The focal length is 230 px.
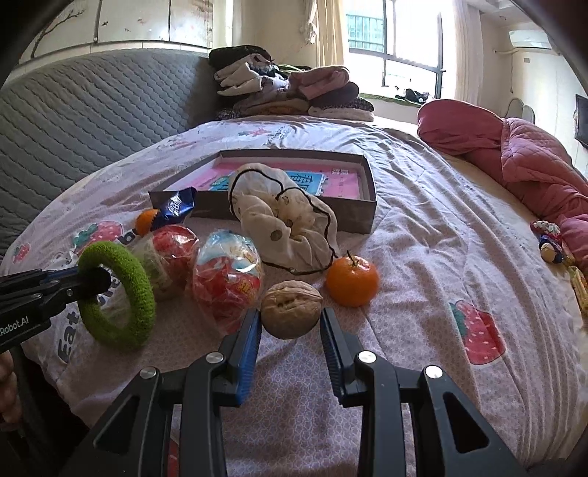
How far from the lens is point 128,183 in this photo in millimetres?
399

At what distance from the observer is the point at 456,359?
11.2 centimetres

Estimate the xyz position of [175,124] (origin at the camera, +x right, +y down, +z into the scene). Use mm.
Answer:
(-611, -695, 918)

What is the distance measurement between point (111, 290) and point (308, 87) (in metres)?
1.360

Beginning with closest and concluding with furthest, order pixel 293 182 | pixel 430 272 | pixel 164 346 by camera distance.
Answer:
1. pixel 164 346
2. pixel 430 272
3. pixel 293 182

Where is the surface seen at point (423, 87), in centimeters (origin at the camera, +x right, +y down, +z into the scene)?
(198.8, -256.2, 223.4)

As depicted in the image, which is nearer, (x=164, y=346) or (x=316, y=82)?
(x=164, y=346)

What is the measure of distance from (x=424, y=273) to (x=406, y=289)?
0.027 meters

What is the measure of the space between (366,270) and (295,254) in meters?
0.054

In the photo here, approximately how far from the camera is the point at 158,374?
0.061 meters

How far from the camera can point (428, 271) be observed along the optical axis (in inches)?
6.79

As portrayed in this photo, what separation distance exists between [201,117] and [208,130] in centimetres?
51.4

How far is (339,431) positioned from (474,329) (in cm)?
13.5

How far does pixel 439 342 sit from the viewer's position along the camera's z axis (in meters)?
0.127

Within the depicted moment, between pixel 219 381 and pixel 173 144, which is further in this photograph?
pixel 173 144

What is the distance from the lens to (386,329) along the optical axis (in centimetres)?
14.3

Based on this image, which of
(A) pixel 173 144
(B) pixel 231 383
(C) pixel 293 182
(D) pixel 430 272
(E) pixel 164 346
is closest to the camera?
(B) pixel 231 383

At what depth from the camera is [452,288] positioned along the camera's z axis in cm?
16.5

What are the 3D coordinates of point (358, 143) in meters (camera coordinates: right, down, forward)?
(0.190, -0.321, 0.562)

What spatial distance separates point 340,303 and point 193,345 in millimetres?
108

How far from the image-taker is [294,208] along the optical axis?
0.642ft

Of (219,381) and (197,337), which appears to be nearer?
(219,381)

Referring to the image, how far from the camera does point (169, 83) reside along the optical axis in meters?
0.793
